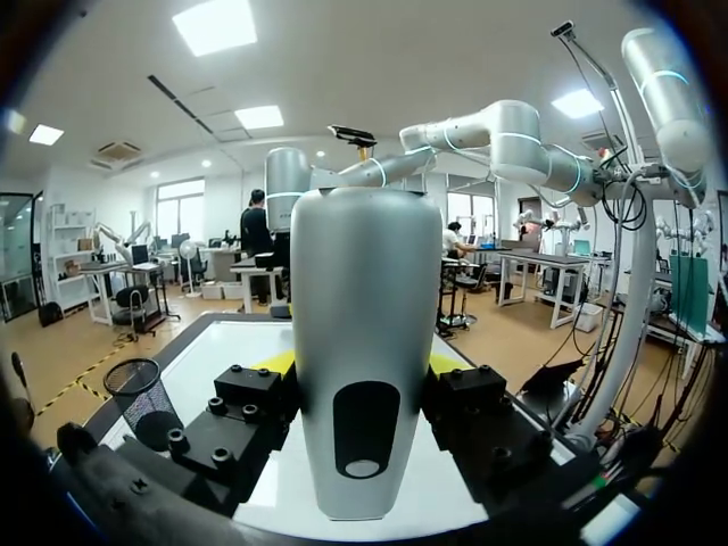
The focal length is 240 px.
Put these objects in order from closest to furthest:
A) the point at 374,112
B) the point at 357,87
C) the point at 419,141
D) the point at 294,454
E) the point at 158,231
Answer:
the point at 294,454 < the point at 419,141 < the point at 357,87 < the point at 374,112 < the point at 158,231

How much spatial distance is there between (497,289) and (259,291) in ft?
11.528

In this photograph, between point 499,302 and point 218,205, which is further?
point 218,205

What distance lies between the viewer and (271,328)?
22.81 inches

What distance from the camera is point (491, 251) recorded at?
11.292 ft

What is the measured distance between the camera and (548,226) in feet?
8.041

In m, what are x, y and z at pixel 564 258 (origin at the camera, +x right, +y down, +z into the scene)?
(2.449, -0.080, 2.168)

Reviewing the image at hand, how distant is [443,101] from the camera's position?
2362 millimetres

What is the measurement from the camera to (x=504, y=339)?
1.980 meters

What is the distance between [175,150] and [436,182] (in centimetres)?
553.7

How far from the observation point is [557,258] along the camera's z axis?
219.3cm

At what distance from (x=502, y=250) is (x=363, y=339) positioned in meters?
4.210

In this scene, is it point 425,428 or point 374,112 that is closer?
point 425,428

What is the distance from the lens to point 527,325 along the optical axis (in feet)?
7.216

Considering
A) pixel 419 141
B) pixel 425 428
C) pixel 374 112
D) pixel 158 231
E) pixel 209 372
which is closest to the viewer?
pixel 425 428

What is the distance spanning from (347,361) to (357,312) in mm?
17

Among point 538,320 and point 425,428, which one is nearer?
point 425,428

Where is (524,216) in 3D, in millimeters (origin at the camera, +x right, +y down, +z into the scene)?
(2278, -688, 2794)

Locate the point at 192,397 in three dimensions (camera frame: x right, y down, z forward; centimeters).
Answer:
(-26.7, 20.7, 26.3)

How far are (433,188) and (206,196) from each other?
5.383 meters

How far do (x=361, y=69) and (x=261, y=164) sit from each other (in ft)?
11.456

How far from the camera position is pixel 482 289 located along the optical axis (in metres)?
3.940

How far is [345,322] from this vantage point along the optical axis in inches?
2.83
